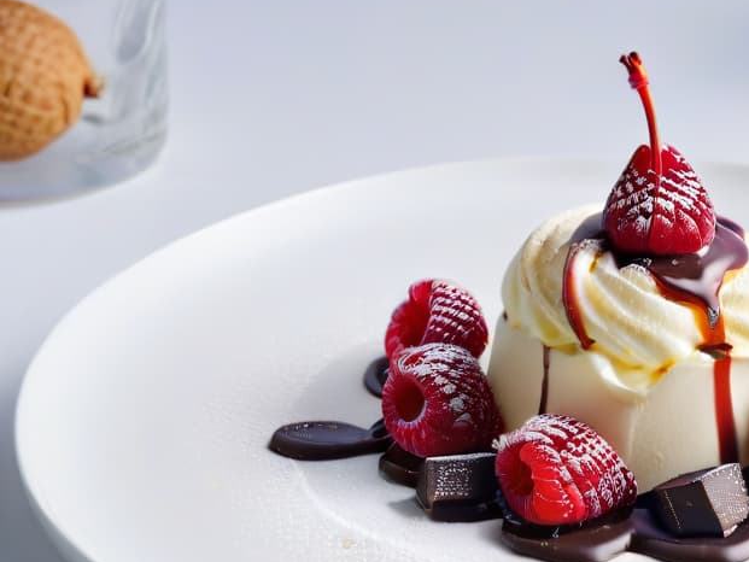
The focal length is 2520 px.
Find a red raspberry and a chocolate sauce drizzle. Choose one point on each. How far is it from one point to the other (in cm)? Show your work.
Red raspberry: pixel (656, 193), depth ≈ 52.1 cm
Chocolate sauce drizzle: pixel (639, 526), depth ≈ 50.4 cm
Difference in the image plane ≈ 6.8 cm
Depth difference = 52.1 - 50.4 = 1.7 cm
Total distance = √(difference in the image plane² + depth difference²) = √(6.8² + 1.7²) = 7.0 cm
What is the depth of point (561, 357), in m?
0.54
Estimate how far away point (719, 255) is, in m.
0.53
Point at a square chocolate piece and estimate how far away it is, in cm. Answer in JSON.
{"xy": [703, 502], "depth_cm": 50.0}
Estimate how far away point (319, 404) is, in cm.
55.1
